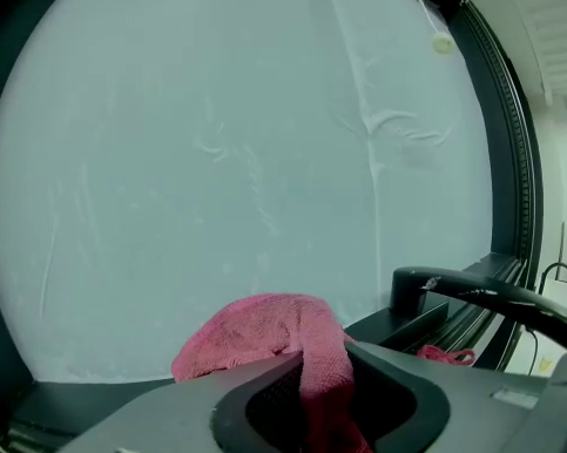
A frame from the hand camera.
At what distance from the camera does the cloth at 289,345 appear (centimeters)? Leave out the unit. 8.9
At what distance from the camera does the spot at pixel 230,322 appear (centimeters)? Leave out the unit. 10.4
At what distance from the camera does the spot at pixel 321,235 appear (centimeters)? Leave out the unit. 12.8
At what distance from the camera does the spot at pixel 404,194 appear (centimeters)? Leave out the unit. 14.9
